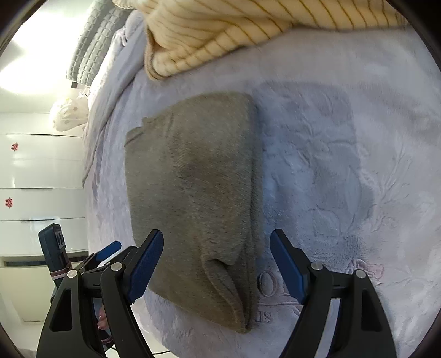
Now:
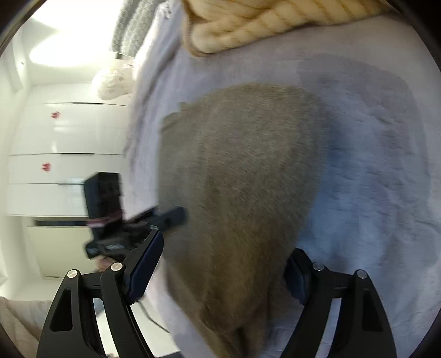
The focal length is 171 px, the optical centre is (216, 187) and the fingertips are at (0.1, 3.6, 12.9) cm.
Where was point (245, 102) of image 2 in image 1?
[202, 105]
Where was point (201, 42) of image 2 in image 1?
[161, 67]
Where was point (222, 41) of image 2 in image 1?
[177, 66]
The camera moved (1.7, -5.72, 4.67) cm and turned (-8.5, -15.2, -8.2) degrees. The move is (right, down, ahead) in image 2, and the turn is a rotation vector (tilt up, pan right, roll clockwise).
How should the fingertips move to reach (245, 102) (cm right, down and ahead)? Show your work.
In image 1: (202, 105)
Lens distortion: too large to triangulate
Depth ≈ 11.9 cm
Right of the camera ≈ 2.3 cm
Down from the camera ≈ -6.7 cm
Offset = (right, down, depth) - fingertips = (2.3, -6.7, 11.9) - (0.1, 3.6, 12.9) = (2.2, -10.3, -1.0) cm
Between the fingers? no
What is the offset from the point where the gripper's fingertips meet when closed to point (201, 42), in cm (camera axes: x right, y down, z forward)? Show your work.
In image 1: (161, 67)
Lens distortion: too large to triangulate
Depth ≈ 17.4 cm
Right of the camera ≈ -2.1 cm
Down from the camera ≈ -20.4 cm
Offset = (right, down, depth) - fingertips = (-2.1, -20.4, 17.4) - (0.1, 3.6, 12.9) = (-2.2, -24.0, 4.5) cm
Between the fingers? no
